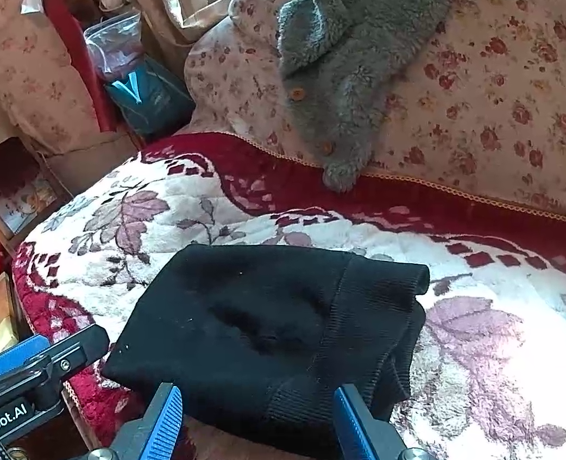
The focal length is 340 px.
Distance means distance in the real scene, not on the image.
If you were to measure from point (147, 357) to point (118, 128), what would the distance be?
3.412 feet

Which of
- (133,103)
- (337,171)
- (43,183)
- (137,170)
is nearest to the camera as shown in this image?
(337,171)

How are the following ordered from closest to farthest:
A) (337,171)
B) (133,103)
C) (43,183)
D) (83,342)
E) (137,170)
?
1. (83,342)
2. (337,171)
3. (137,170)
4. (133,103)
5. (43,183)

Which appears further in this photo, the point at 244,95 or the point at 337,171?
the point at 244,95

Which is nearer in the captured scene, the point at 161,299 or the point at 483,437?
the point at 483,437

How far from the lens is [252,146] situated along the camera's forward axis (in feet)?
2.074

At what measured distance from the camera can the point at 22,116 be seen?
1144mm

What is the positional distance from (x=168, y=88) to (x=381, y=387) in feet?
3.477

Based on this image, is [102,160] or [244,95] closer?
[244,95]

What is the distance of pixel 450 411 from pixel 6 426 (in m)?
0.231

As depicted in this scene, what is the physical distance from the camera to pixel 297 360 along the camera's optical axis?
18.5 cm

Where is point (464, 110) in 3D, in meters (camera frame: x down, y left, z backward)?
(-0.174, -0.242, -0.386)

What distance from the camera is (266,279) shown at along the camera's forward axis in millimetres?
243

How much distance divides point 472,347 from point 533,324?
0.063 meters

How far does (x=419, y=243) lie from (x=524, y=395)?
0.201 meters

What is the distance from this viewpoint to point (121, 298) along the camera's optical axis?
17.07 inches

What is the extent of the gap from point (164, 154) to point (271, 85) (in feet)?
0.859

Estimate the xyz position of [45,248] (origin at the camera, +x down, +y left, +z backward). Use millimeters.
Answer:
(10, 419, -491)

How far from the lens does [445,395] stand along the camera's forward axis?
0.578ft

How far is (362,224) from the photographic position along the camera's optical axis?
0.389 metres

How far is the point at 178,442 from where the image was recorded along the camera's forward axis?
0.206 meters

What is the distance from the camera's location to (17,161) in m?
1.049

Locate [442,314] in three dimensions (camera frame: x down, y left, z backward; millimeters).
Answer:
(60, -128, -239)
